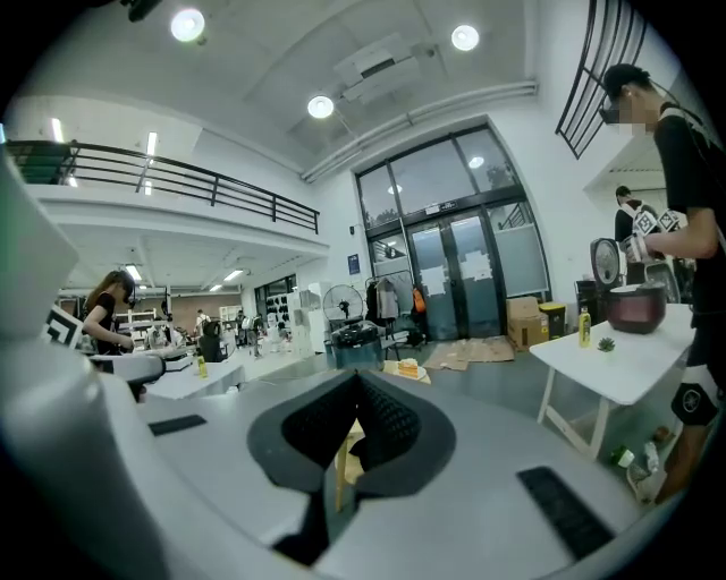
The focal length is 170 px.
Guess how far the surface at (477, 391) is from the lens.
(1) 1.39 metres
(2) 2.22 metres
1

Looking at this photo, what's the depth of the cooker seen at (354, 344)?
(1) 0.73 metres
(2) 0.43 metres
1

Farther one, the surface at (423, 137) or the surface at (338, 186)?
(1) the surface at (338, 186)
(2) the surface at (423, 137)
1

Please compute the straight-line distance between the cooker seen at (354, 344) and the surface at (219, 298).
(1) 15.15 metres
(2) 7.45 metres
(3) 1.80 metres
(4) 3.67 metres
2

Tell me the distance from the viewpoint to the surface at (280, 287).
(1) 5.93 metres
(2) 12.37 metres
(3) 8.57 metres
1

